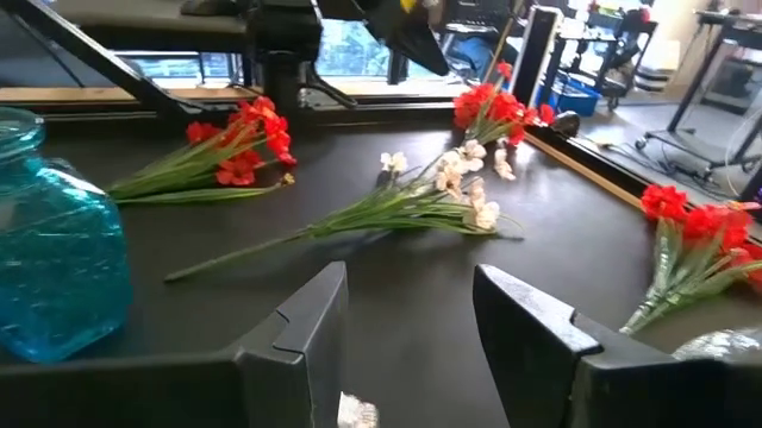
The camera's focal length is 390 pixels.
[INFO] the blue vase at [48, 274] lateral side: Left
